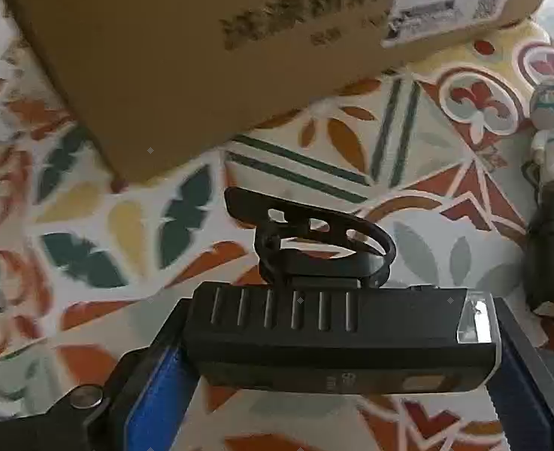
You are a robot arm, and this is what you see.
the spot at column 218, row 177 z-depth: 0.179 metres
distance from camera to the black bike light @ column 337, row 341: 0.098 metres
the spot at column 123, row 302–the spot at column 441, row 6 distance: 0.171 metres
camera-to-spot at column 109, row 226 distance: 0.173 metres
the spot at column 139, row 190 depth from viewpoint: 0.179 metres
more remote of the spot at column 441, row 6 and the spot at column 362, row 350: the spot at column 441, row 6
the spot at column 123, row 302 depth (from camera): 0.160 metres
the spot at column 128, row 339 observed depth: 0.154 metres
